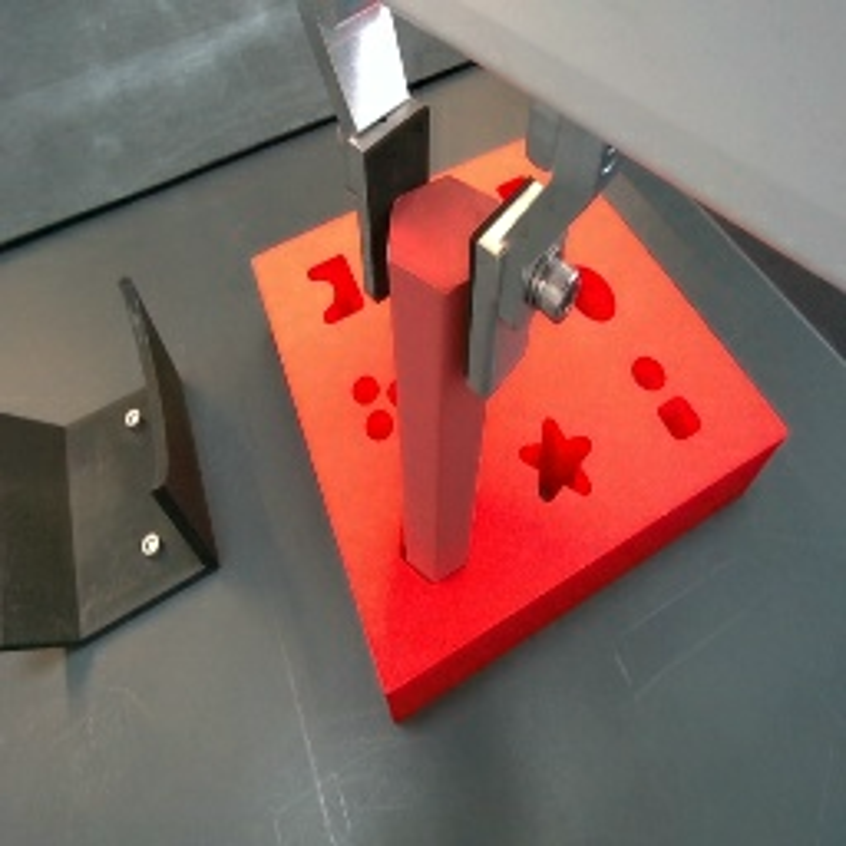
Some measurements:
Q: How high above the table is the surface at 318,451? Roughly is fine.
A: 49 mm.
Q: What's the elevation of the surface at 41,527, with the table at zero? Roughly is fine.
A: 19 mm.
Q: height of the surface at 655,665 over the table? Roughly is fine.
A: 0 mm.
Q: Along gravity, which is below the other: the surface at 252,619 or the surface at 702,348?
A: The surface at 252,619.
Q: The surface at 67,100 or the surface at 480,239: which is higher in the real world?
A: The surface at 480,239.
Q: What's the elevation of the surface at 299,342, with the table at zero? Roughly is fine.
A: 49 mm.
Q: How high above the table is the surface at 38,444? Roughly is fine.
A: 20 mm.
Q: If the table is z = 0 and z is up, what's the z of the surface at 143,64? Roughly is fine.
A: 53 mm.
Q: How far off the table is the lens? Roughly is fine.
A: 275 mm.
